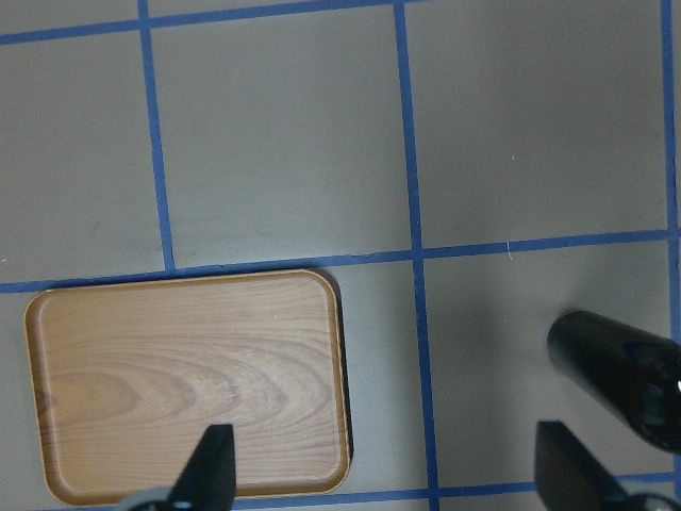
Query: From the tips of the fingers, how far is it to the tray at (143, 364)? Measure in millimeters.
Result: about 399 millimeters
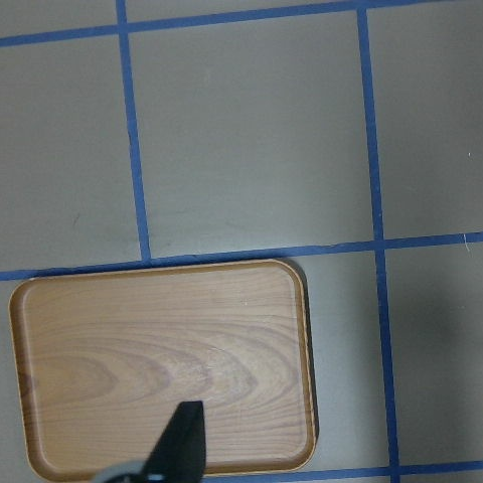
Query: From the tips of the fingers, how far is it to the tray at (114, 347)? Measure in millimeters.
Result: about 403 millimeters
